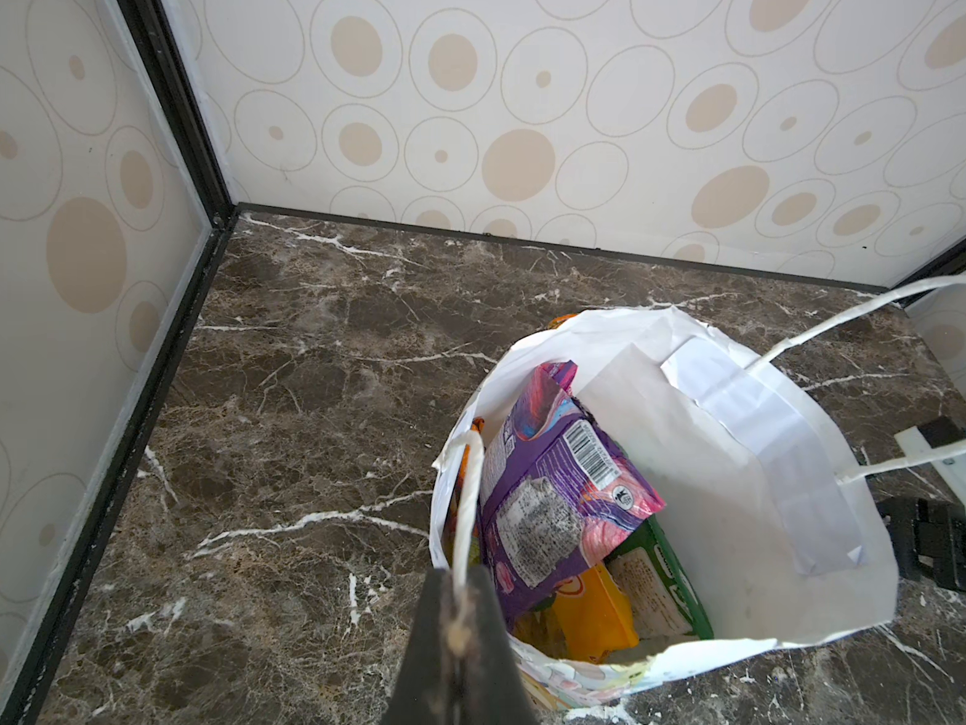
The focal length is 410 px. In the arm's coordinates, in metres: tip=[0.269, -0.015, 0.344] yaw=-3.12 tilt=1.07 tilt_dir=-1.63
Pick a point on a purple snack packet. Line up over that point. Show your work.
Purple snack packet: pixel (569, 498)
Where the gripper would land: (402, 639)
Error right in the picture ≈ 0.082 m
Error up in the picture ≈ 0.056 m
Picture right, in the arm's axes = (cos(yaw), sin(yaw)) = (cos(-3.12), sin(-3.12)) = (-1.000, -0.022)
Picture up, in the arm's axes = (-sin(yaw), cos(yaw)) = (0.022, -1.000)
Move = error right × picture right + error up × picture up = 0.082 × (-1.000, -0.022) + 0.056 × (0.022, -1.000) = (-0.081, -0.058) m
New position = tip + move = (0.269, -0.015) + (-0.081, -0.058) = (0.188, -0.073) m
Length of the move = √((-0.081)² + (-0.058)²) = 0.100 m
Lined up to begin with (within 0.02 m)? 0.100 ≥ 0.02, so no
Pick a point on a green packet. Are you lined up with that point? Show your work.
Green packet: pixel (643, 564)
Where the gripper would land: (402, 639)
Error right in the picture ≈ 0.173 m
Error up in the picture ≈ 0.039 m
Picture right, in the arm's axes = (cos(yaw), sin(yaw)) = (cos(-3.12), sin(-3.12)) = (-1.000, -0.022)
Picture up, in the arm's axes = (-sin(yaw), cos(yaw)) = (0.022, -1.000)
Move = error right × picture right + error up × picture up = 0.173 × (-1.000, -0.022) + 0.039 × (0.022, -1.000) = (-0.172, -0.043) m
New position = tip + move = (0.269, -0.015) + (-0.172, -0.043) = (0.097, -0.058) m
Length of the move = √((-0.172)² + (-0.043)²) = 0.177 m
Lined up (within 0.02 m)? 0.177 ≥ 0.02, so no
